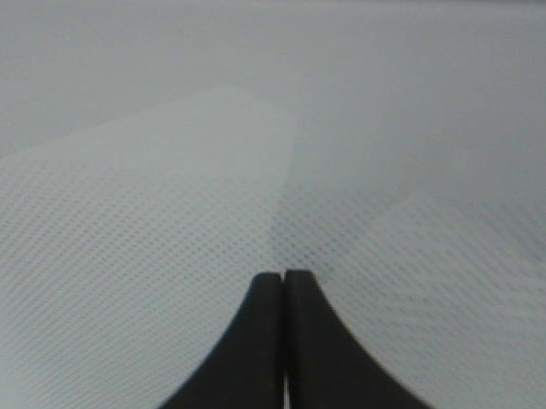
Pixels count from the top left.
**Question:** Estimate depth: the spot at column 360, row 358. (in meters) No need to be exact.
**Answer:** 0.08 m

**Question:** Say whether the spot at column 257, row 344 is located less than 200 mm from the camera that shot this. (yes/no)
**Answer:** yes

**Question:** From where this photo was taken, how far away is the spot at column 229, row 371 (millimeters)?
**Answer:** 81 mm

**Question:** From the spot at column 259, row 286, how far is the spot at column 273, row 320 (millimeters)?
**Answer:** 15 mm

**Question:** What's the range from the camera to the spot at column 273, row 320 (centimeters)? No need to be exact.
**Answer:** 10 cm

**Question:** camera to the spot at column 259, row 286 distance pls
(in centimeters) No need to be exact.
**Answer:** 11 cm

